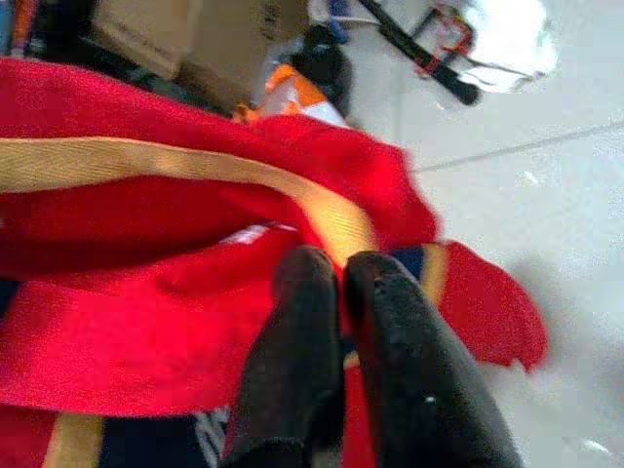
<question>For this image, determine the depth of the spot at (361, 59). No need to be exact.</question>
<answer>103 cm</answer>
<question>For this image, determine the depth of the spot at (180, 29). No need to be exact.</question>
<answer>98 cm</answer>
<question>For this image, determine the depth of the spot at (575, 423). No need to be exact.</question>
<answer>57 cm</answer>
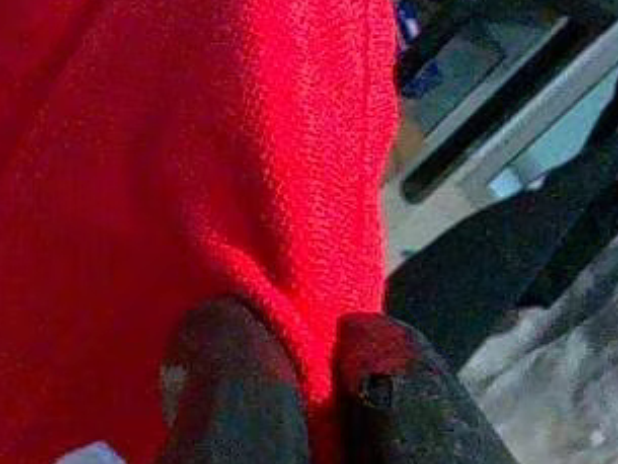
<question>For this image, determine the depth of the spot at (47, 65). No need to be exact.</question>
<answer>17 cm</answer>
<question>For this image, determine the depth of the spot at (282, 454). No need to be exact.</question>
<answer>7 cm</answer>
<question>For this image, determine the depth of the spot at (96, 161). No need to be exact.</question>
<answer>13 cm</answer>
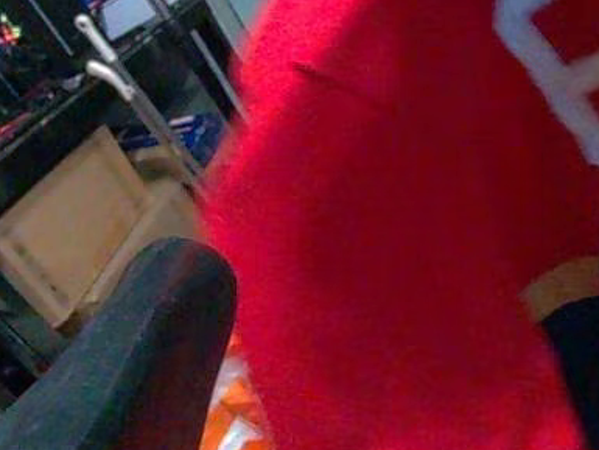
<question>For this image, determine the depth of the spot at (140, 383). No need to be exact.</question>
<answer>7 cm</answer>
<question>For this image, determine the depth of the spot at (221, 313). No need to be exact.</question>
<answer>10 cm</answer>
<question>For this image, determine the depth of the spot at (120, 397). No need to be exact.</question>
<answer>7 cm</answer>
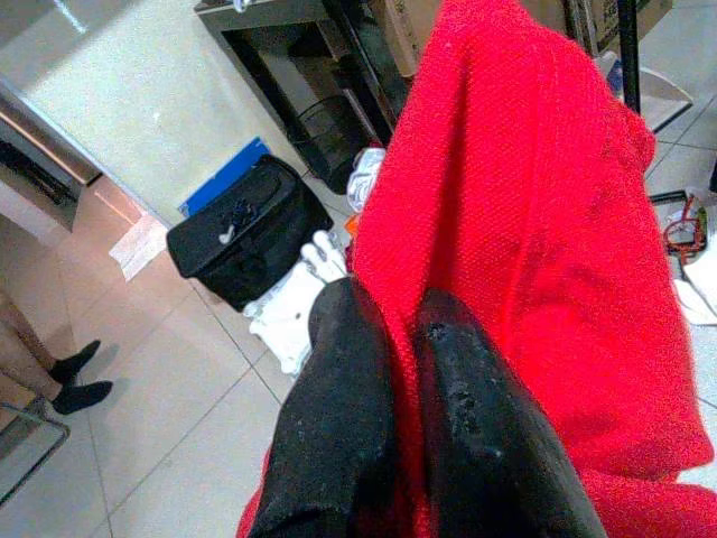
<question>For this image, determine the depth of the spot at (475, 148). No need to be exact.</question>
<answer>10 cm</answer>
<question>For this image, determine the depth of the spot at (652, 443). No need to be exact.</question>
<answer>10 cm</answer>
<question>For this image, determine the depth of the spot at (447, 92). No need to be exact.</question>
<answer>10 cm</answer>
